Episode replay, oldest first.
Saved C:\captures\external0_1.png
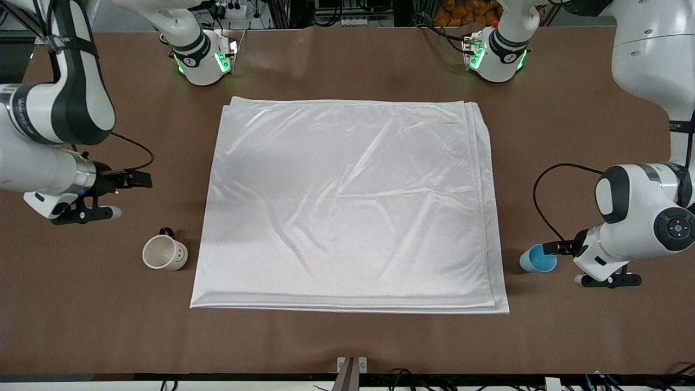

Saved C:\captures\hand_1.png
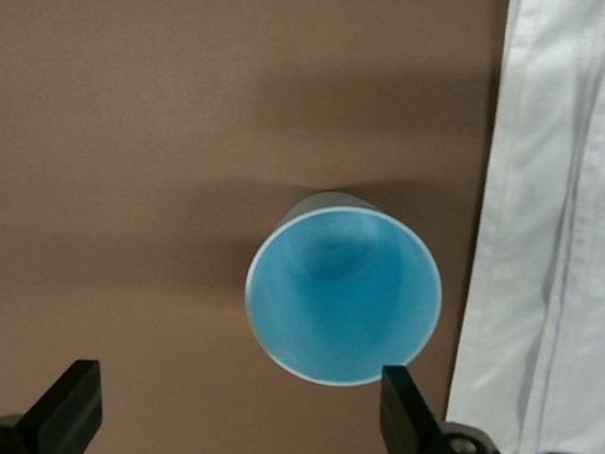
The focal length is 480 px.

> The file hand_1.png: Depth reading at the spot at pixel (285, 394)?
It's 29.6cm away.
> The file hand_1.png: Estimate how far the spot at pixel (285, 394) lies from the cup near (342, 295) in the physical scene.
It's about 7.8cm.
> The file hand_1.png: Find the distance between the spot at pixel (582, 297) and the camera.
The camera is 27.7cm from the spot at pixel (582, 297).
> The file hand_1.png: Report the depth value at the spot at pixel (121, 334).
Somewhere near 28.5cm.
